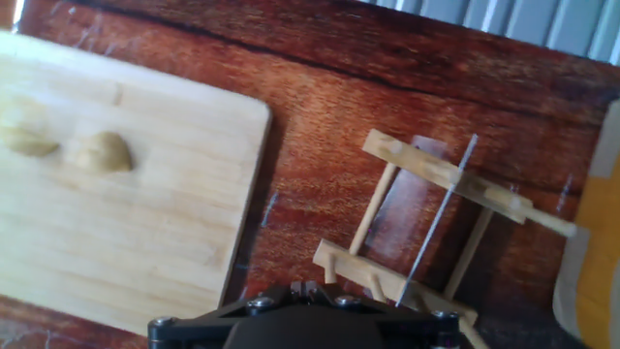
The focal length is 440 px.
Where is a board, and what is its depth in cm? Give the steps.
Location: (119, 238)
Edges: (71, 313), (137, 67)
Size in the image = √((137 − 71)² + (313 − 67)²) = 255 px
True size ≈ 23.1 cm
Distance = focal length × true size / size in the image = 440 × 23.1 / 255 = 39.9 cm
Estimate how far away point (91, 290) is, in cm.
39.9
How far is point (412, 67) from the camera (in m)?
0.397
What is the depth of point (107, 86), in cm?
38.4
